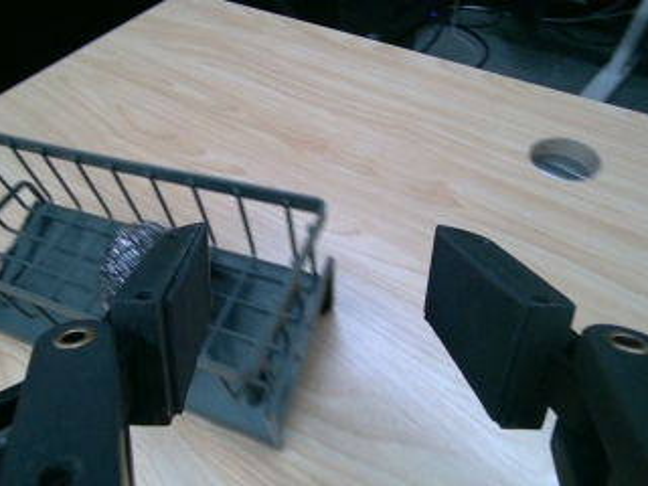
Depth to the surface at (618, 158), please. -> ~35.3 centimetres
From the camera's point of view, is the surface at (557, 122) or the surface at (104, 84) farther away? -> The surface at (104, 84)
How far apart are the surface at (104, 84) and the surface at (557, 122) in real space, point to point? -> ~46.2 centimetres
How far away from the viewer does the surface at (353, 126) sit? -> ~40.0 centimetres
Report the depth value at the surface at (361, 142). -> ~38.5 centimetres
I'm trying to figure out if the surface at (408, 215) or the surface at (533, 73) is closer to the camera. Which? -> The surface at (408, 215)
